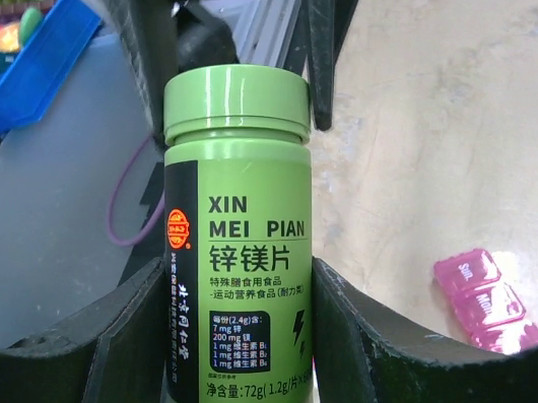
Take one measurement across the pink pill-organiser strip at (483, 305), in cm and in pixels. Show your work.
True span ≈ 4.1 cm
Edge pixels: (460, 321), (511, 288)
Span in pixels = √((511 - 460)² + (321 - 288)²) = 61 px
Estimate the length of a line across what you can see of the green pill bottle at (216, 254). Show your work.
True span ≈ 4.4 cm
Edge pixels: (165, 255), (311, 253)
Span in pixels = √((311 - 165)² + (255 - 253)²) = 146 px
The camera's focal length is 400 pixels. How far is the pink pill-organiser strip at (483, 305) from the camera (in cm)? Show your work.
Depth = focal length × true span / span in pixels = 400 × 4.1 / 61 = 26.9 cm
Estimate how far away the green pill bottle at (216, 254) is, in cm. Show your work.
Depth = focal length × true span / span in pixels = 400 × 4.4 / 146 = 12.1 cm
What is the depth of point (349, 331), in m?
0.091
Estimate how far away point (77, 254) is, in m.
0.479
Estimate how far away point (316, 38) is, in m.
0.120
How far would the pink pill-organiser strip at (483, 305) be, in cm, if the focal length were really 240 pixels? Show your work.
Depth = focal length × true span / span in pixels = 240 × 4.1 / 61 = 16.1 cm
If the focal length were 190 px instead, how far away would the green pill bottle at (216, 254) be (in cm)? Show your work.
Depth = focal length × true span / span in pixels = 190 × 4.4 / 146 = 5.7 cm
